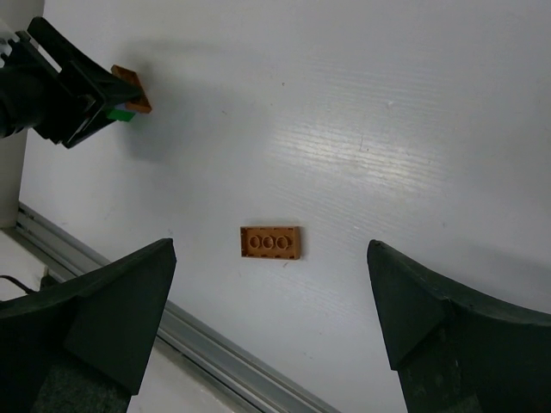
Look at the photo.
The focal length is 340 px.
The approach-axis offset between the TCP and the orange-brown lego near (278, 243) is 10.3 cm.
